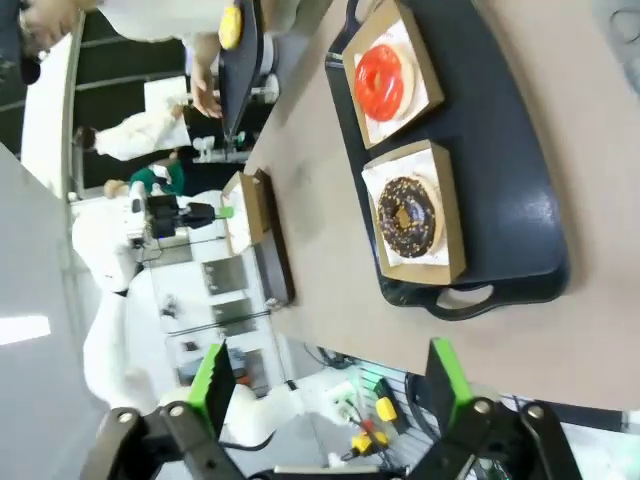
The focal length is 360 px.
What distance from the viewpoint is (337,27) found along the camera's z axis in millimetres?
500

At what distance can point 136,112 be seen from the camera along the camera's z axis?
12.016 feet

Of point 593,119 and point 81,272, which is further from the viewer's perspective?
point 81,272

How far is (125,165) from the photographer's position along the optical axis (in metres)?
3.796

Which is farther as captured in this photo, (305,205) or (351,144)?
(305,205)

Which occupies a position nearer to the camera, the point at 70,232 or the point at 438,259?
the point at 438,259

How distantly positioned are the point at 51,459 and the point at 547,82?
325.6cm

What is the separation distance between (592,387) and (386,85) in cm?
36.4

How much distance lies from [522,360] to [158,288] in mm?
4190

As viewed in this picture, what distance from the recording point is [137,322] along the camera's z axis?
3.766m

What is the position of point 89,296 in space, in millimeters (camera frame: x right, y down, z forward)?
(-2721, 560, 3568)

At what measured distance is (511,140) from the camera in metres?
0.278

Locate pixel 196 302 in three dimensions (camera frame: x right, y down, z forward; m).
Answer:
(-1.499, 0.636, 4.036)

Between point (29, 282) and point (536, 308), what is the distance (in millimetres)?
3427

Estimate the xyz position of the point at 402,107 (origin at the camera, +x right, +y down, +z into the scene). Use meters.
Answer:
(0.083, -0.150, 0.363)

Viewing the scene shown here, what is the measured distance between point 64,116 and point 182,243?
2125 mm

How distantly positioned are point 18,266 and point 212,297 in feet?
7.476

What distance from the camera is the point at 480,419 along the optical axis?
0.273ft

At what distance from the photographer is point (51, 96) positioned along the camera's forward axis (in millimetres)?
3103

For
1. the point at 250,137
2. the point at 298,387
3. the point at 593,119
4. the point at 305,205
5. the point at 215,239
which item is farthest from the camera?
the point at 215,239

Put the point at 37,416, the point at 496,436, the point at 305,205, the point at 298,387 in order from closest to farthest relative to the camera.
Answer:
the point at 496,436 → the point at 305,205 → the point at 298,387 → the point at 37,416

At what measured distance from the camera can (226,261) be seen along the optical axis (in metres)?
4.210

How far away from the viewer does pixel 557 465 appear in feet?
0.205
